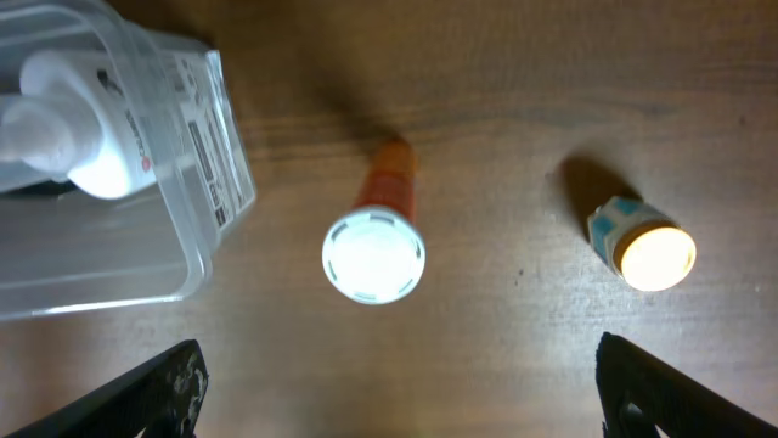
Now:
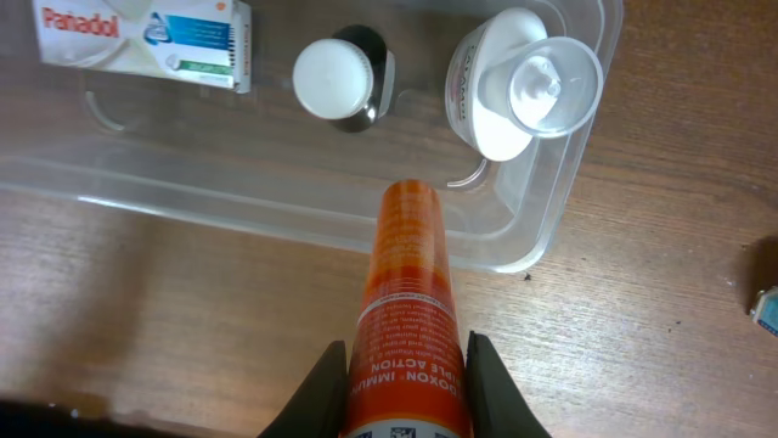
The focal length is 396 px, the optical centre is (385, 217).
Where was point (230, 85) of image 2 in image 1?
out of view
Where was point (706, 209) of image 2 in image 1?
[486, 150]
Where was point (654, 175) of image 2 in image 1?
[413, 133]
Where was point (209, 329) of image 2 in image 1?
hidden
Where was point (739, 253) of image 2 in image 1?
[545, 183]
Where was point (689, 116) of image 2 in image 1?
[416, 62]
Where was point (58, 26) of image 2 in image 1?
out of view
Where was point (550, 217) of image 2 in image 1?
[194, 236]
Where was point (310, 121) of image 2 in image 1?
hidden
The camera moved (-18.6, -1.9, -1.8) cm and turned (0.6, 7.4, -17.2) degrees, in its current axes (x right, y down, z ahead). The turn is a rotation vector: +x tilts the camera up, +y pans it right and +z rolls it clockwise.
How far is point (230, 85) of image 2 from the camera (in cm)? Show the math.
Same point in image 1: out of view, so can't triangulate
Depth ~ 23.7 cm
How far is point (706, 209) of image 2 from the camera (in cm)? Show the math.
Same point in image 1: (486, 150)
Lens distortion: small
Without the rotation = (486, 150) rotated by (-0.6, -7.4, 17.2) degrees = (448, 180)
Disparity in x = 448 - 706 = -258 px
Pixels from centre = 448 - 385 = 63 px
Depth = (focal length * move right - pixels from centre * move ahead) / disparity = (396 * (-18.6) - 63 * (-1.8)) / (-258) = (-7365.6 - (-113.4)) / (-258) = -7252.2 / (-258) = 28.1 cm
